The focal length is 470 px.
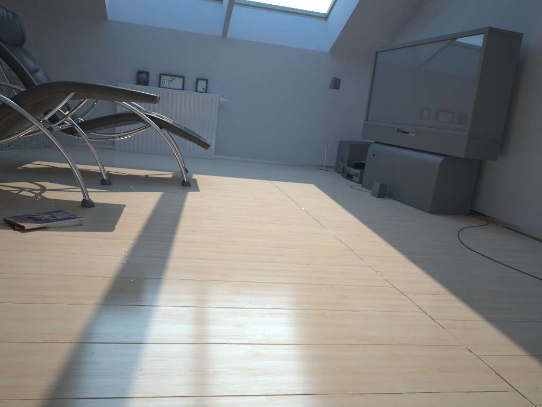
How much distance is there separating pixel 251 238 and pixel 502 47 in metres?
2.43

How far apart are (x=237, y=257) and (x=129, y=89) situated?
130 centimetres

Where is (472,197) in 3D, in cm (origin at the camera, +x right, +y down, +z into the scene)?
(175, -5, 407)

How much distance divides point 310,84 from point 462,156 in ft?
9.66

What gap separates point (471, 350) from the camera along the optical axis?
150 cm

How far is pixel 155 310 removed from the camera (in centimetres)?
152

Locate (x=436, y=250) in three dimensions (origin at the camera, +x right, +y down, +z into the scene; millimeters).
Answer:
(956, 270, 2704)

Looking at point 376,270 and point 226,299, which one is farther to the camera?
point 376,270

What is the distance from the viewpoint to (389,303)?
1814 millimetres

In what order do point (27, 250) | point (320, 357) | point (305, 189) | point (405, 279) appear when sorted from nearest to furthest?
point (320, 357)
point (27, 250)
point (405, 279)
point (305, 189)

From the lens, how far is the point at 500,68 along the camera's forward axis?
3.48 meters

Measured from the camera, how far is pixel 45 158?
4445 millimetres

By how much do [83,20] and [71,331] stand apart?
505 centimetres

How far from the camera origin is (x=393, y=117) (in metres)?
4.57

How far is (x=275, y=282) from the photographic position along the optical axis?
189cm

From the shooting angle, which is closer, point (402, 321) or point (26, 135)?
point (402, 321)

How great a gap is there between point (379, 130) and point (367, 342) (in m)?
3.59

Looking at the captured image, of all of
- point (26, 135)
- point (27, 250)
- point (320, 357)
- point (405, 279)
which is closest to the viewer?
point (320, 357)

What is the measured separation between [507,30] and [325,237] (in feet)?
7.07

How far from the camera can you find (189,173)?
178 inches

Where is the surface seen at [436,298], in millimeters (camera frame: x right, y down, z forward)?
(678, 390, 1925)

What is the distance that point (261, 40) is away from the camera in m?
5.87

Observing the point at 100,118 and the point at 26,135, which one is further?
the point at 100,118
